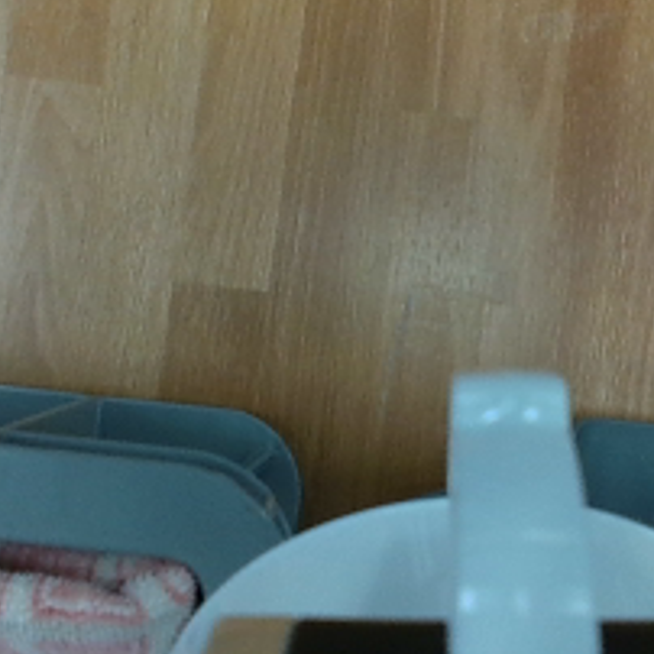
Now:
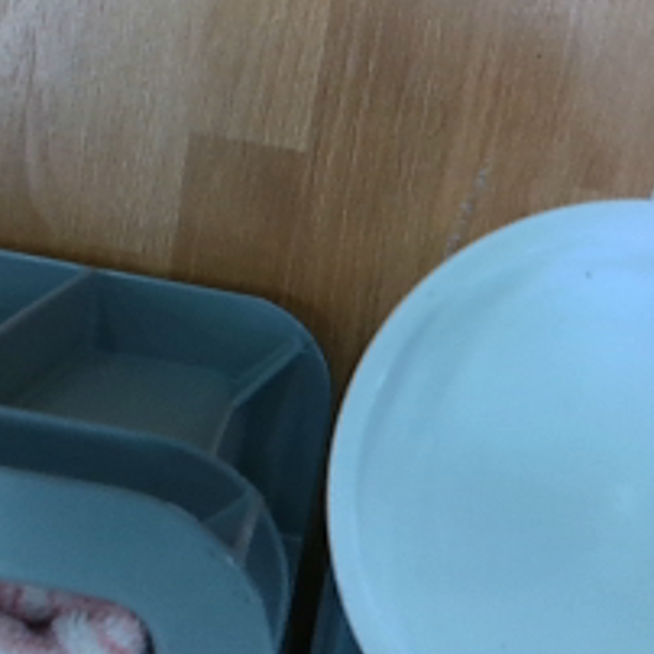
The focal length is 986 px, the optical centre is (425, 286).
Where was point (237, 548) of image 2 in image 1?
[267, 509]
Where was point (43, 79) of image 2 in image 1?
[52, 249]
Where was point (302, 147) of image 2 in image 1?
[265, 287]
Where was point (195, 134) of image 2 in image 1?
[177, 283]
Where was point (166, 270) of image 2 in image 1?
[154, 397]
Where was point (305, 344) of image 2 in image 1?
[277, 447]
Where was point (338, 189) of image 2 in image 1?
[296, 319]
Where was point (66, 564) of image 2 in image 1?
[140, 525]
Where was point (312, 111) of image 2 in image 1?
[272, 259]
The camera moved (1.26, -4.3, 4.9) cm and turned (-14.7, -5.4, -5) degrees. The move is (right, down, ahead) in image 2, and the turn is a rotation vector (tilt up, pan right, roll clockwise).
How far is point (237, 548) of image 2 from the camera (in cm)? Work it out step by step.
In image 1: (267, 509)
Lens distortion: small
Corrected for the turn = (267, 509) rotated by (14.7, 5.4, 5) degrees = (357, 241)
Shift in y = 241 − 548 = -307 px
Pixels from centre = 241 − 286 = -45 px
Depth = (focal length × move down − pixels from centre × move ahead) / shift = (986 × (-4.3) − (-45) × 4.9) / (-307) = (-4239.8 − (-220.5)) / (-307) = -4019.3 / (-307) = 13.1 cm
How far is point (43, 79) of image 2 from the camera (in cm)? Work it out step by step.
In image 1: (52, 249)
Lens distortion: small
Corrected for the turn = (52, 249) rotated by (14.7, 5.4, 5) degrees = (156, -37)
Shift in y = -37 − 79 = -116 px
Pixels from centre = -37 − 286 = -323 px
Depth = (focal length × move down − pixels from centre × move ahead) / shift = (986 × (-4.3) − (-323) × 4.9) / (-116) = (-4239.8 − (-1582.7)) / (-116) = -2657.1 / (-116) = 22.9 cm
